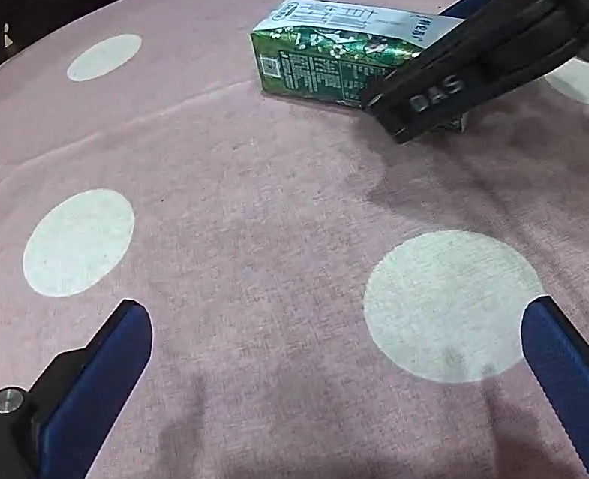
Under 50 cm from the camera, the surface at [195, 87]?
Yes
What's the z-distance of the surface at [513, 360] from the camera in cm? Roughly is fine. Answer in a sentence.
Measured from the camera, the surface at [513, 360] is 15 cm away.
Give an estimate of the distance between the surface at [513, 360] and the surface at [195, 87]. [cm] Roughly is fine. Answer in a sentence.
From the surface at [513, 360] to the surface at [195, 87] it is 25 cm.
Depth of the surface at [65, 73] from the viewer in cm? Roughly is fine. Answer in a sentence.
The camera sees the surface at [65, 73] at a depth of 34 cm.
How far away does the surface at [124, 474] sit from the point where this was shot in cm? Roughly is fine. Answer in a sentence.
The surface at [124, 474] has a depth from the camera of 15 cm.
